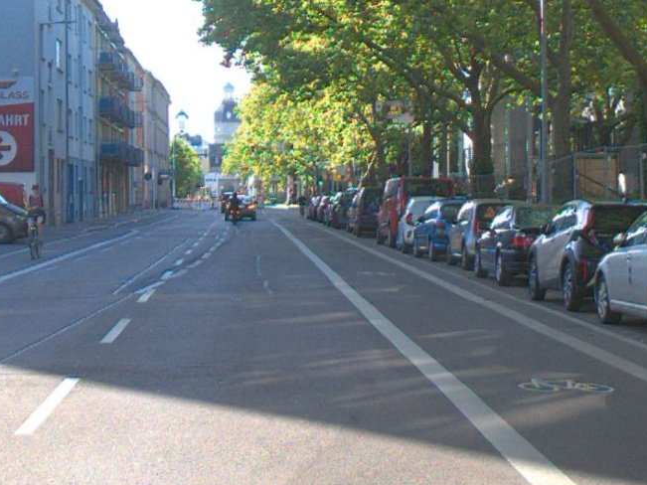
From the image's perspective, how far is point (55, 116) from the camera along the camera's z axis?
77333mm

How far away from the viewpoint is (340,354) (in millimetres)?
15601

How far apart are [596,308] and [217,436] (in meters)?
12.7

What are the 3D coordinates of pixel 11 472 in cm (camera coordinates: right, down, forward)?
(-178, 125, 914)

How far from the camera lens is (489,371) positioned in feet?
47.0

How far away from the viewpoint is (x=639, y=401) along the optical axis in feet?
40.6

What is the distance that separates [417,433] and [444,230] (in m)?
27.6

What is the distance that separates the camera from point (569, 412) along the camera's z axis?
39.0ft

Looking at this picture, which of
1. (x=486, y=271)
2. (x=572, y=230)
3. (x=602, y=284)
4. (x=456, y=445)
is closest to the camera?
(x=456, y=445)

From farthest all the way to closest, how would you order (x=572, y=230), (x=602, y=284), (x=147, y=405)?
(x=572, y=230), (x=602, y=284), (x=147, y=405)

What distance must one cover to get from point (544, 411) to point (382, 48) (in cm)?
5297

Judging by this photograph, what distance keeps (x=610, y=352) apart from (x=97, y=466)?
811 cm

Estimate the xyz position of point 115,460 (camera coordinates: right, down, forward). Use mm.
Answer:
(-1232, 1230, 9490)

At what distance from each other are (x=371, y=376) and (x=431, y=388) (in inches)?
34.8

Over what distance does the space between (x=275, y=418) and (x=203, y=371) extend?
3.04 metres

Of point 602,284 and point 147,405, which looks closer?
point 147,405

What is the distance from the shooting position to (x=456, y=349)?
16372 mm

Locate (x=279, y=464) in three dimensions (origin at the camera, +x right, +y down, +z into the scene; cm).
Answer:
(-26, 124, 942)

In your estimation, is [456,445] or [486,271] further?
[486,271]

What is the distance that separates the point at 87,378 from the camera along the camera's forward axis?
13.7 m

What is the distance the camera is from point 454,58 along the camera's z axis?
6426 cm

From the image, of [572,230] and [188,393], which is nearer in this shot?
[188,393]

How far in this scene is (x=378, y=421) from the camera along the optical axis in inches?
443
